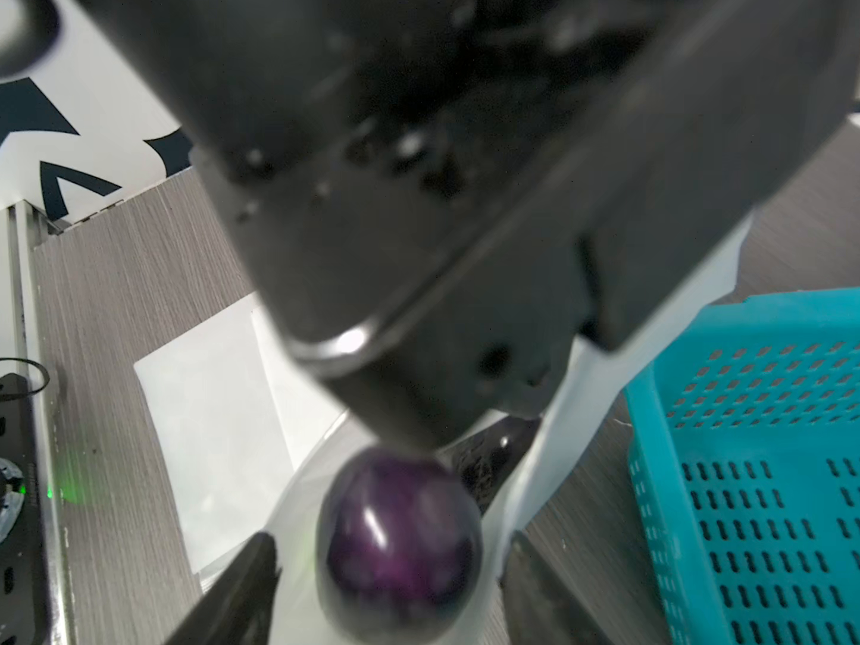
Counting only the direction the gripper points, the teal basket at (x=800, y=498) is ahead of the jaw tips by 4.1 in.
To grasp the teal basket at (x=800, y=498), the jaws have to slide right.
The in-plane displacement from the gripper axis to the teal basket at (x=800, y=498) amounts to 9.2 in right and 4.0 in down.
